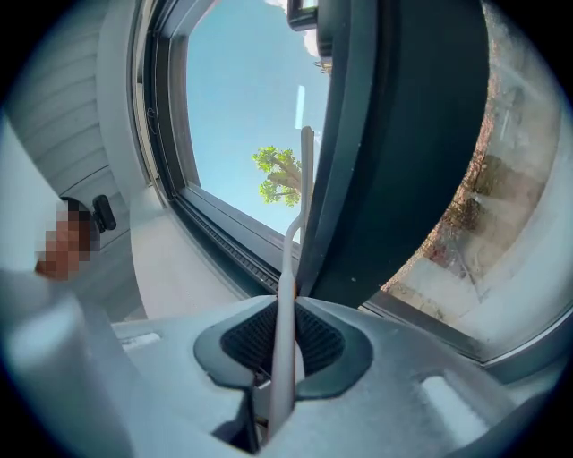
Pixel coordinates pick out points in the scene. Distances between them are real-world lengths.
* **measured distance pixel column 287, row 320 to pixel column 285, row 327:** 0.6 cm.
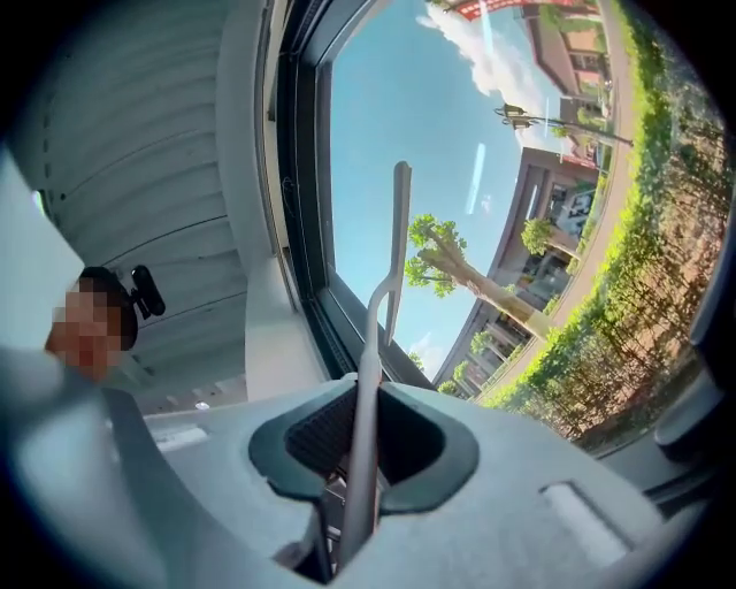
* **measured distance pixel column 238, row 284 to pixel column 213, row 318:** 44.7 cm.
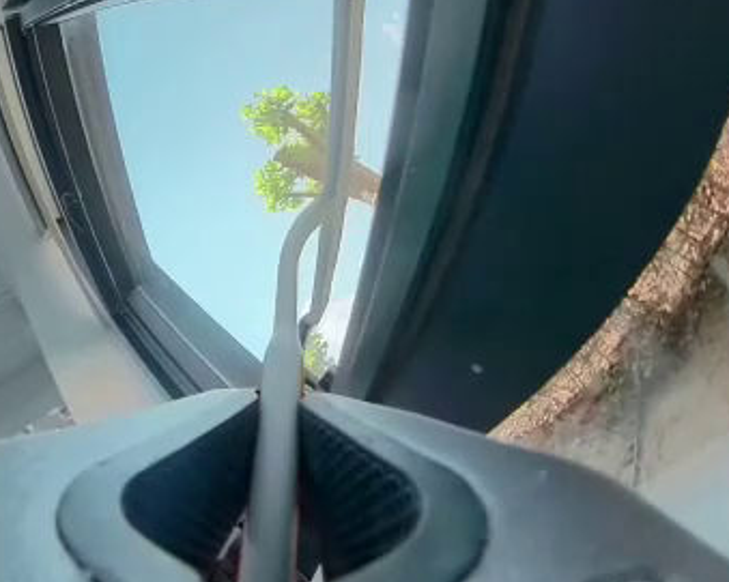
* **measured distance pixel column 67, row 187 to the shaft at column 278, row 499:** 74.6 cm.
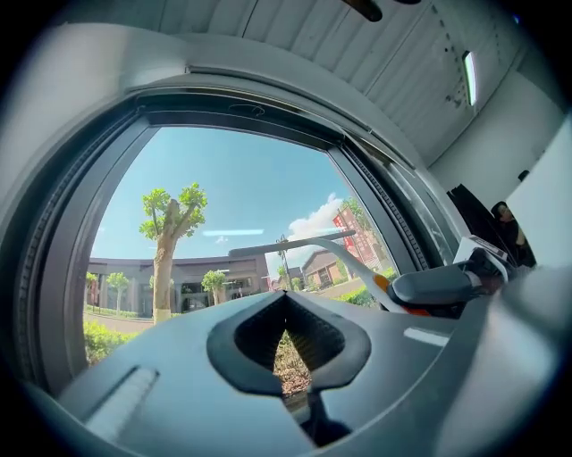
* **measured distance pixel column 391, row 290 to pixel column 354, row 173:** 47.6 cm.
